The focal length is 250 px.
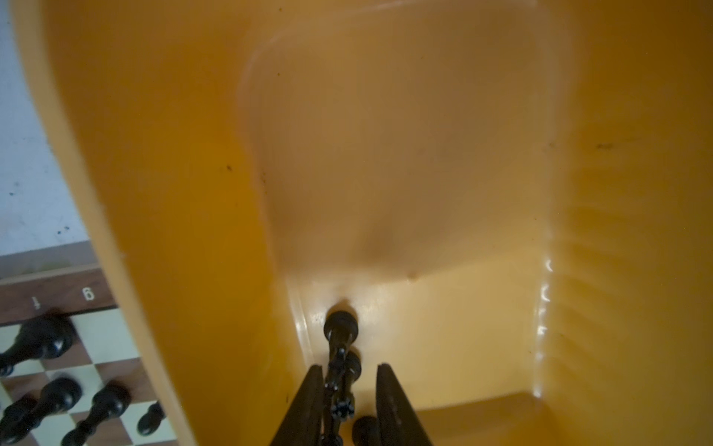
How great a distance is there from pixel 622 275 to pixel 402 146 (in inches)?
3.83

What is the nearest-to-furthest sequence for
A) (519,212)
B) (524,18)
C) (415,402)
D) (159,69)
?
(159,69) < (524,18) < (519,212) < (415,402)

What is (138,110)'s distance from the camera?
6.2cm

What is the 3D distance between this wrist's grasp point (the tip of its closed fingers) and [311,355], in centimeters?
4.7

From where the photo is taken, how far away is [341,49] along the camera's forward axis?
0.097 m

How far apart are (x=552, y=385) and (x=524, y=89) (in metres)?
0.142

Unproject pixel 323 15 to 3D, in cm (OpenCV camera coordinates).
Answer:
(-1.0, -7.6, 9.3)

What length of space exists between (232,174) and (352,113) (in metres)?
0.054

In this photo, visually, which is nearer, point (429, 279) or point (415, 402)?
point (429, 279)

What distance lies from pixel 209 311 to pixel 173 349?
0.014 meters

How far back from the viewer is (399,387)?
79mm

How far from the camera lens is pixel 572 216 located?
0.362 feet

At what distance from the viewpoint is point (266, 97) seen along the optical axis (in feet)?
0.333

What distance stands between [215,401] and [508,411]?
0.527ft

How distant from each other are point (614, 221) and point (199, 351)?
0.500ft

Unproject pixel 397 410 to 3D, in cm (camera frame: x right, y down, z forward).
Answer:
(1.3, 4.6, 6.9)

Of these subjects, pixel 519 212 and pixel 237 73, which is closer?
pixel 237 73

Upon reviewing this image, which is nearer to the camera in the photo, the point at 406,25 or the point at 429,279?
the point at 406,25

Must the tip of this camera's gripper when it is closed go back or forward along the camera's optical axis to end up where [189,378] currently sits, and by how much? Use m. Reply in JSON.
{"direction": "back", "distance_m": 0.024}

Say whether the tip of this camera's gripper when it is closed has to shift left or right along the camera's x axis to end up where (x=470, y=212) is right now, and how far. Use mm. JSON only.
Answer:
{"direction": "right", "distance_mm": 57}

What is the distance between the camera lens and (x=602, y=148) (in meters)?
0.095

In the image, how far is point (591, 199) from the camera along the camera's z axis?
0.336ft

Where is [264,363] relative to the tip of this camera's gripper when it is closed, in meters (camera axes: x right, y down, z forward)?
(-0.036, 0.001, 0.013)

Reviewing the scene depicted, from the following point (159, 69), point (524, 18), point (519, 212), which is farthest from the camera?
point (519, 212)

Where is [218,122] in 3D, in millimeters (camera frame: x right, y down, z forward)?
(-48, -39, 91)

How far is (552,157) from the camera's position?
0.109m

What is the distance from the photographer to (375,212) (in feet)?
0.379
